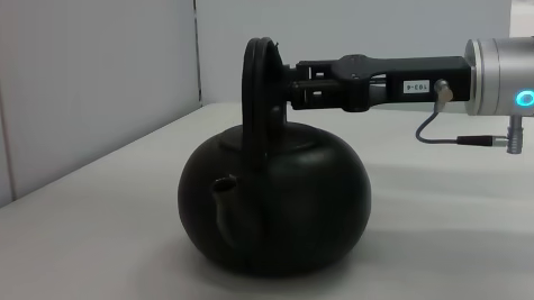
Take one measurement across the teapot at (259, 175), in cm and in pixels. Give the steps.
Actual size ≈ 11.3 cm
Endpoints: (185, 231), (322, 130)
Size in pixels = √((322 - 185)² + (231 - 130)²) = 170 px
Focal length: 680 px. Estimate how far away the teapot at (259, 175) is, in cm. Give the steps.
Depth = focal length · actual size / size in pixels = 680 · 11.3 / 170 = 45.2 cm
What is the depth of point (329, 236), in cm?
42.2
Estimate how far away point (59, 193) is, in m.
0.637
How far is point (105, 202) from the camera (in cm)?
60.5
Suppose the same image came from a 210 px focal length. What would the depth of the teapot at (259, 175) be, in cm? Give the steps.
Depth = focal length · actual size / size in pixels = 210 · 11.3 / 170 = 14.0 cm
